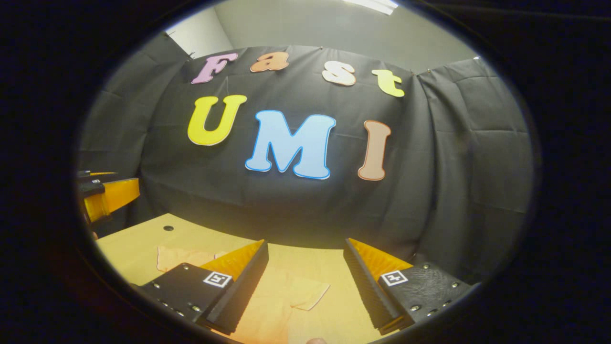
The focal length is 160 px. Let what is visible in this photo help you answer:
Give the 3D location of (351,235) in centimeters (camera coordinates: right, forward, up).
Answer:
(21.2, 63.1, -31.1)

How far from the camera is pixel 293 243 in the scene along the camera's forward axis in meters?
0.62

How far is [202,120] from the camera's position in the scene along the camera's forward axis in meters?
0.58

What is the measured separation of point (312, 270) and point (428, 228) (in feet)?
1.95

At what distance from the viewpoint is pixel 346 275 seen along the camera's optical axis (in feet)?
1.40

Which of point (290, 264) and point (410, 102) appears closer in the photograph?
point (290, 264)

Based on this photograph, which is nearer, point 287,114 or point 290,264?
point 290,264

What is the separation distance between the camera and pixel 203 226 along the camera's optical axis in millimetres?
588

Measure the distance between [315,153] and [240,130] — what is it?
0.35m

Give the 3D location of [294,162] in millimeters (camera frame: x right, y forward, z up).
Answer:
(-44, 612, 62)

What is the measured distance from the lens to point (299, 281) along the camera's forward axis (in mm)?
383

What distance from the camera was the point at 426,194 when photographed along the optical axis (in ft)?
1.96

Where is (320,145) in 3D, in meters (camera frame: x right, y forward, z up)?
(0.061, 0.611, 0.141)

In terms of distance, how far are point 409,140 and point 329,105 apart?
1.441ft

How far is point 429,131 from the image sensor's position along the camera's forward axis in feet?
1.96

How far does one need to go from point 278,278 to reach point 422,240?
69.0cm

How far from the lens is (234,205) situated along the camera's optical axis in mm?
599

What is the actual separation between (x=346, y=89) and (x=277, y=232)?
2.738 feet

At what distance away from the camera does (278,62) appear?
615 mm

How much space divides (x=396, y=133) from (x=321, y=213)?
22.09 inches

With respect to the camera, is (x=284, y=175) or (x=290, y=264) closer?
(x=290, y=264)
